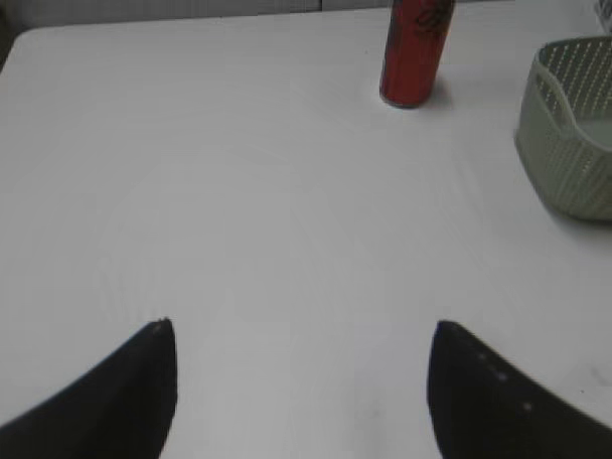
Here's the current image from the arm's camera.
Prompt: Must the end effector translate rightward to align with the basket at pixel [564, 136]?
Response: Yep.

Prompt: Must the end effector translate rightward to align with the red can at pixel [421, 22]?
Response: Yep.

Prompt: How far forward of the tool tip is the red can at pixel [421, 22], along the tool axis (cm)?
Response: 38.8cm.

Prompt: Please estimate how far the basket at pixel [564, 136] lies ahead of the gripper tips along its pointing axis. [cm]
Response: 29.0cm.

